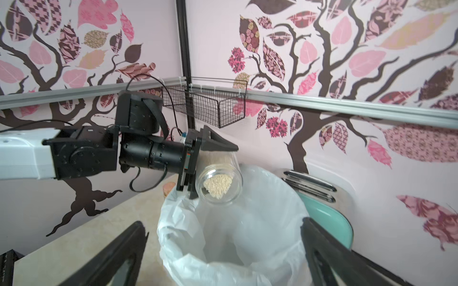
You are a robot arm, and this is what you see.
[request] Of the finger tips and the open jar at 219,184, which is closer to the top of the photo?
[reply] The open jar at 219,184
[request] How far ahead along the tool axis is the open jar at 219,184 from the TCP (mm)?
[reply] 163 mm
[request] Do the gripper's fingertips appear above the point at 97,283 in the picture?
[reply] Yes
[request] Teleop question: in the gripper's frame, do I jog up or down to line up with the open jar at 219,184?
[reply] Down
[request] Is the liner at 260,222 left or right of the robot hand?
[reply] Right
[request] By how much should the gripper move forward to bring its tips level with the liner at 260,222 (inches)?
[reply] 7.8 in
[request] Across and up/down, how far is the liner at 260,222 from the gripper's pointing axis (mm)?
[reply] Right: 86 mm, down: 255 mm
